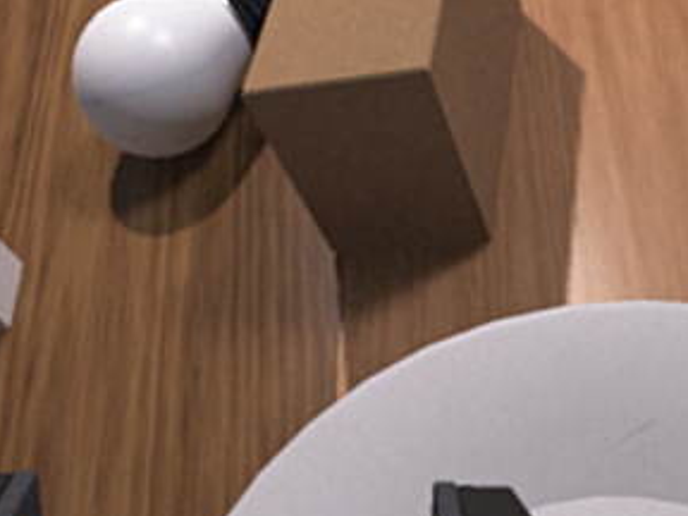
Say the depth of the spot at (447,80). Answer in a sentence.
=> The spot at (447,80) is at a depth of 24.4 cm.
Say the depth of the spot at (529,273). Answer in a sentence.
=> The spot at (529,273) is at a depth of 27.0 cm.
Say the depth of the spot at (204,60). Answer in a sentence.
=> The spot at (204,60) is at a depth of 32.0 cm.
